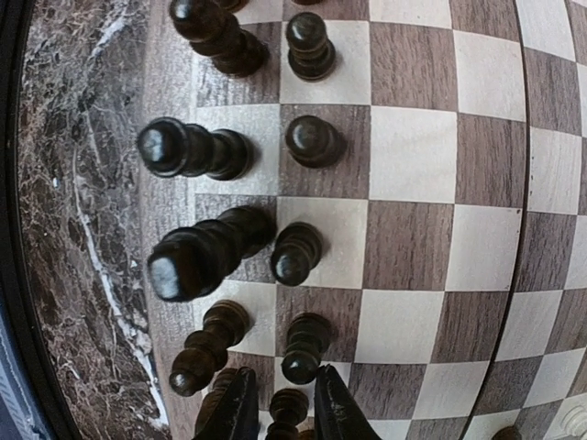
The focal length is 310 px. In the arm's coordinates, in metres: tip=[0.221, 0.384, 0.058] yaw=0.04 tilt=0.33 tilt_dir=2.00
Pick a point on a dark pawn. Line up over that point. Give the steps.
Dark pawn: pixel (310, 330)
Spot straight below the gripper: (292, 352)
Error right in the image: about 0.007 m
Error up in the image: about 0.015 m
Image right, in the arm's axes = (cos(yaw), sin(yaw)) = (cos(0.04), sin(0.04)) = (0.999, 0.040)
Image up, in the arm's axes = (-sin(yaw), cos(yaw)) = (-0.040, 0.999)
Move = error right * image right + error up * image up = 0.007 * (0.999, 0.040) + 0.015 * (-0.040, 0.999) = (0.006, 0.015) m
Target = tip + move = (0.221, 0.384) + (0.006, 0.015) = (0.227, 0.399) m
Length of the move = sqrt(0.006^2 + 0.015^2) = 0.016 m
Lined up already (within 0.02 m)? 0.016 < 0.02, so yes
